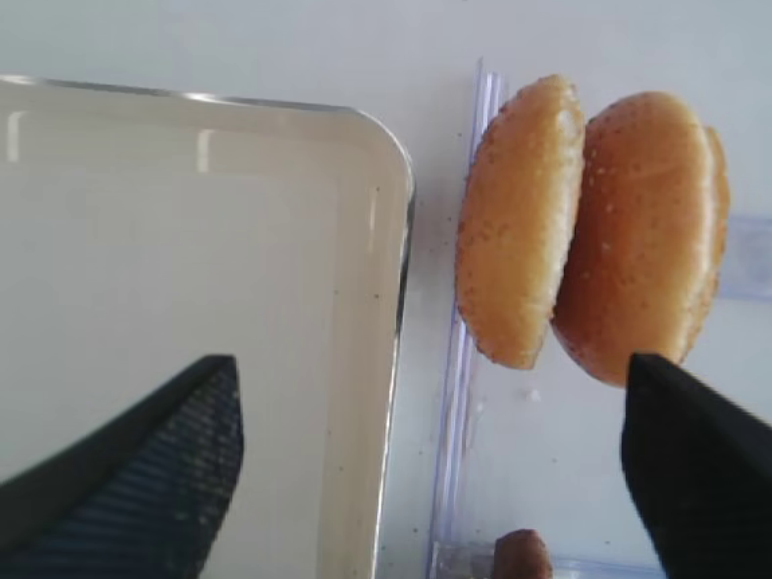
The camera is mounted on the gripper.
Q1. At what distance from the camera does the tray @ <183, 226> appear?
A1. About 26.5 centimetres.

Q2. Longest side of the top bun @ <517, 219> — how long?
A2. About 8.5 centimetres.

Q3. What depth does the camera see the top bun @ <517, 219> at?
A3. About 17.0 centimetres.

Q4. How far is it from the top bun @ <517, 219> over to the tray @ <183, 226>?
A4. About 15.5 centimetres.

